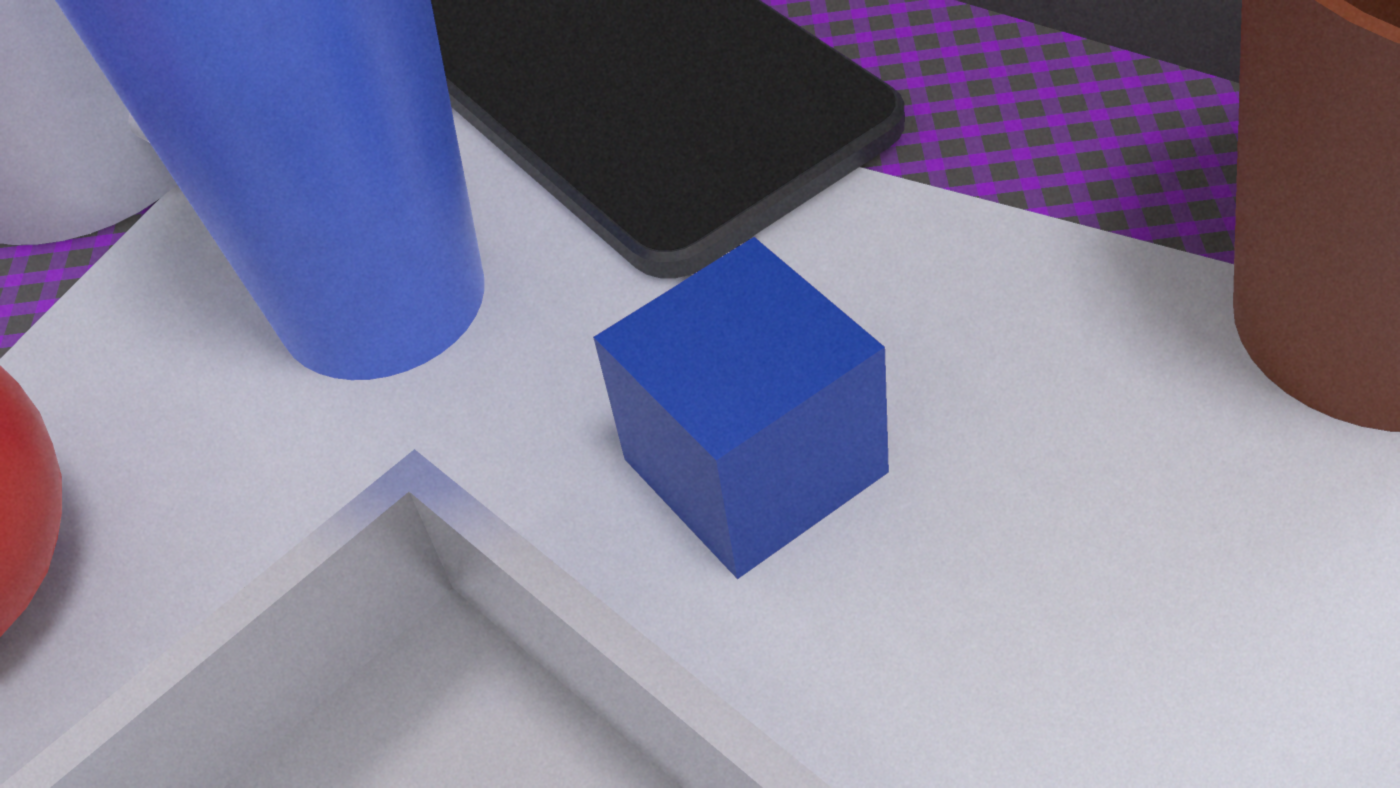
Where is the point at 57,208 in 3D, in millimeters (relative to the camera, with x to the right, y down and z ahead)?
(-149, -43, 348)

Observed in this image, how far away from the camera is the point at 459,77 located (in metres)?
0.363

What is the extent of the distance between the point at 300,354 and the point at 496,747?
10.3 cm

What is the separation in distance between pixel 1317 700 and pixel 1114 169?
13.1 centimetres

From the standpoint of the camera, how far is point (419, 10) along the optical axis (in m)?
0.265

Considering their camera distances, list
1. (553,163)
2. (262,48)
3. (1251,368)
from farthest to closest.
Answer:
(553,163)
(1251,368)
(262,48)

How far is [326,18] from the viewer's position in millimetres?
244

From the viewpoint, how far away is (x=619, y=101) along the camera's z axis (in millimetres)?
351

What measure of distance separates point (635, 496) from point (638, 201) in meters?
0.074

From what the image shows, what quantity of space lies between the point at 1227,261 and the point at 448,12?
0.199 meters

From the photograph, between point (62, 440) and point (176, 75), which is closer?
point (176, 75)

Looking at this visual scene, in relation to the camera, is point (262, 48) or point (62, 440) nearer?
point (262, 48)

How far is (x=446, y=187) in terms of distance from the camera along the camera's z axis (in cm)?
29.3

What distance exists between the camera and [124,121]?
343 mm

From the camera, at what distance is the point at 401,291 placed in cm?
29.7

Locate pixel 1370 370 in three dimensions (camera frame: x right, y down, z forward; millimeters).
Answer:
(118, -4, 265)

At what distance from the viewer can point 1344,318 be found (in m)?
0.258
